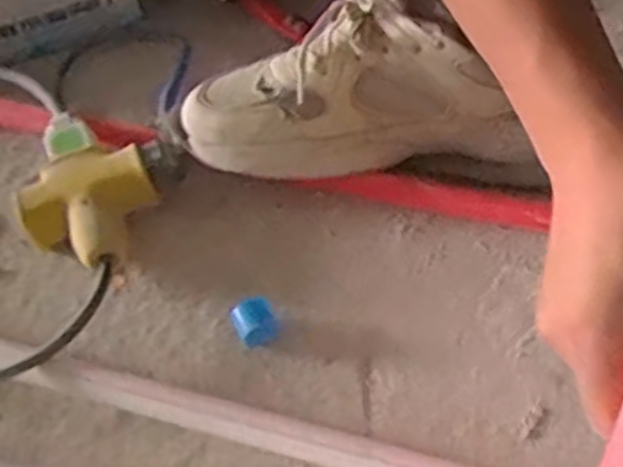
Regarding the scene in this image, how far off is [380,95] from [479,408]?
21.1 cm

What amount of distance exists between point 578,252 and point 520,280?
0.631 feet

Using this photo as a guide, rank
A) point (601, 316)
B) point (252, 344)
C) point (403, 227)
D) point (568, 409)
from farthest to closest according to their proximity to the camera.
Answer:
point (403, 227) > point (252, 344) > point (568, 409) > point (601, 316)

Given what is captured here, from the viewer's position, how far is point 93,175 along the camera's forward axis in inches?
23.08

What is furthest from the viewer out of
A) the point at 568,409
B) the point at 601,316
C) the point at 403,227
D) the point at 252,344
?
the point at 403,227

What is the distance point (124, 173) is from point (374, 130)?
0.555 feet

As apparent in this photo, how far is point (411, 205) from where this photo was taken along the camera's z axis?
1.847 feet

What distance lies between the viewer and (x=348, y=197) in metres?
0.574

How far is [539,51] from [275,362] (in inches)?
9.96

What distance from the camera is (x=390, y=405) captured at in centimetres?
46.9

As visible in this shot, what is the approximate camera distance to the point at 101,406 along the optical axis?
19.52 inches

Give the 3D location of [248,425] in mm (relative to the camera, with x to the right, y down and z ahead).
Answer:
(-34, 108, 469)

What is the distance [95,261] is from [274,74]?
163 mm

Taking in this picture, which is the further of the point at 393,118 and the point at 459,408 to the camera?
the point at 393,118

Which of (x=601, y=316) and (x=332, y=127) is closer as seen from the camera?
(x=601, y=316)

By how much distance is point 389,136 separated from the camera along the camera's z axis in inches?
21.75

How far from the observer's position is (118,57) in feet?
2.334

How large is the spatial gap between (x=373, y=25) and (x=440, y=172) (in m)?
0.112

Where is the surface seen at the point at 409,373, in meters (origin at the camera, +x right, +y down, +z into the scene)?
(0.059, 0.083, 0.481)

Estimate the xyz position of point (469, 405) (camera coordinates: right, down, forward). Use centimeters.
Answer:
(9.1, 9.9, 45.7)

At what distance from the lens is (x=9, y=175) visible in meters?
0.647

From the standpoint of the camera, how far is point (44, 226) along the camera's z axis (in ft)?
1.899

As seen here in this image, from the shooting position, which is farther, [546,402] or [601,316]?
[546,402]
